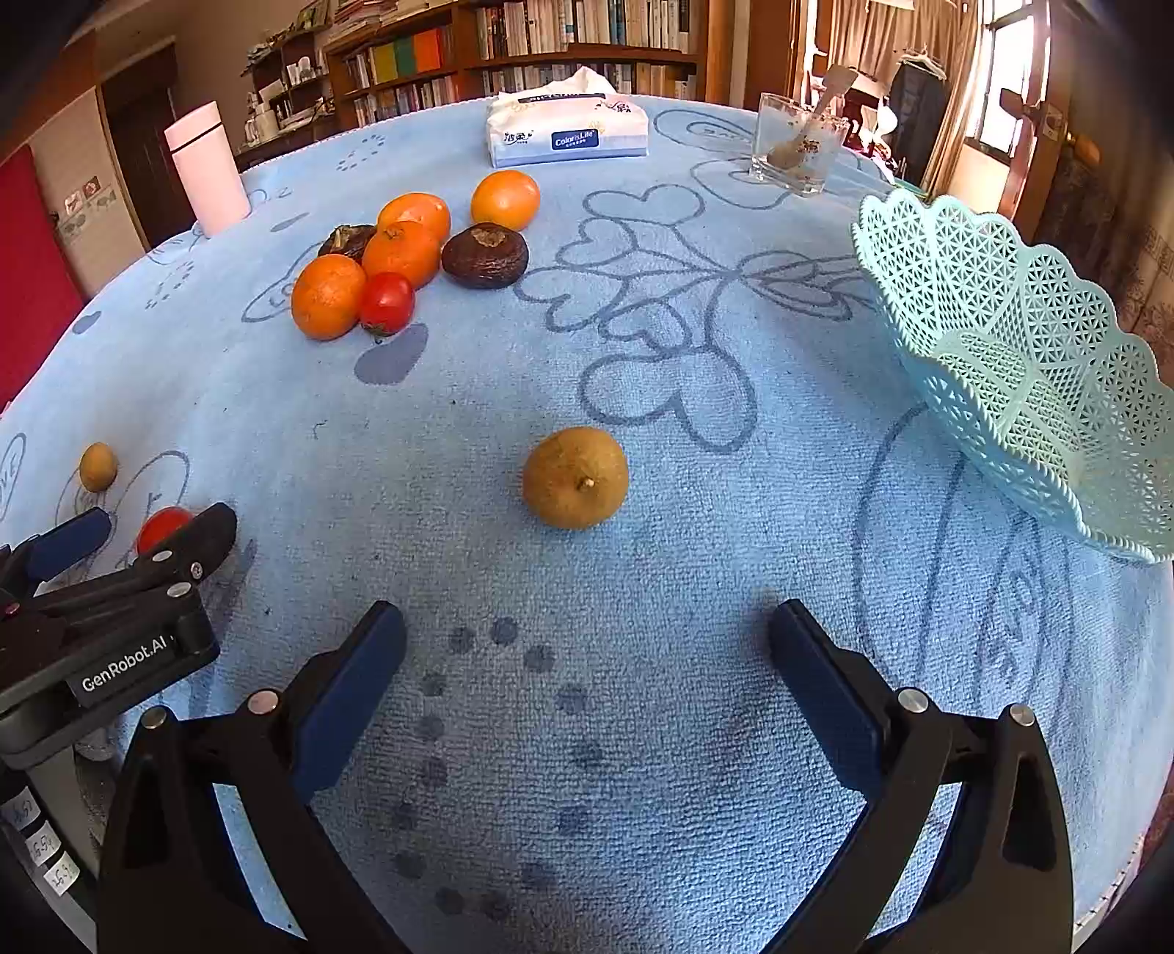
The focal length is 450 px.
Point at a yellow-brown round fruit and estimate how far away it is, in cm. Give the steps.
Location: (577, 475)
Opposite edges: (522, 478), (628, 478)
Apparent span = 628 - 522 = 106 px
Actual span ≈ 2.7 cm
Distance from the camera = focal length * actual span / apparent span = 450 * 2.7 / 106 = 11.5 cm
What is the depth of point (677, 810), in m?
0.079
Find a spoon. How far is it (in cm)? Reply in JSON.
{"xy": [789, 153], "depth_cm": 24.8}
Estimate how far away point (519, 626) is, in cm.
10.8
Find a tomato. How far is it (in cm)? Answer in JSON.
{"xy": [389, 299], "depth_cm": 16.3}
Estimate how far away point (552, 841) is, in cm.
7.5
